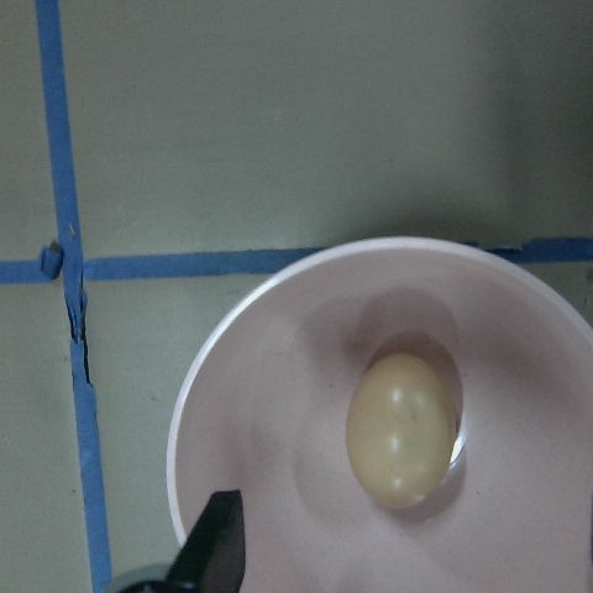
Question: Is the egg small enough across to fit a 10 cm opening?
Answer: Yes.

